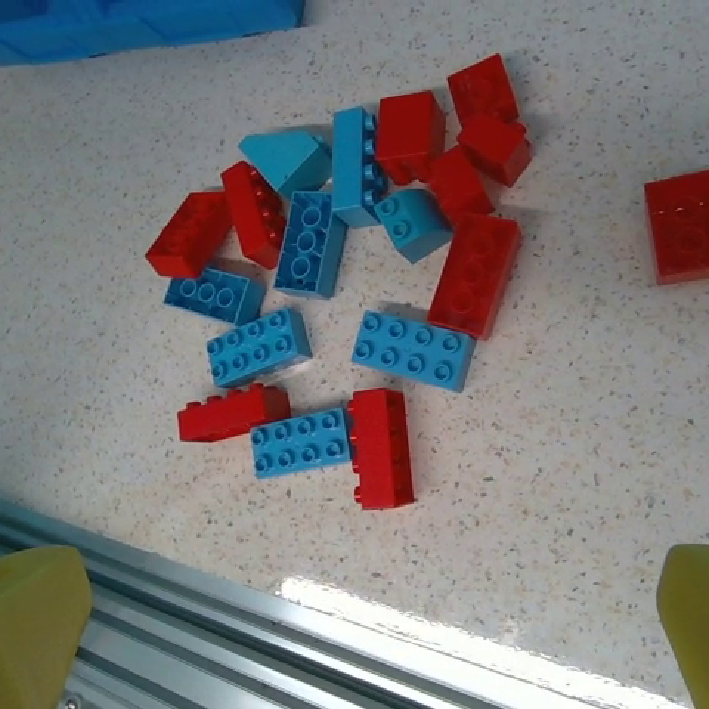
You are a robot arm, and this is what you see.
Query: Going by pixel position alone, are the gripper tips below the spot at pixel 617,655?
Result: No.
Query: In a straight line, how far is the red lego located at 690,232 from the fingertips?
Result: Around 254 mm.
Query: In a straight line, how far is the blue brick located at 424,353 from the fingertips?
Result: Around 230 mm.
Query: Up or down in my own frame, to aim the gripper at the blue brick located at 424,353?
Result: Down.
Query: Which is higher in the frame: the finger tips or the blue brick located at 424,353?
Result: The blue brick located at 424,353.
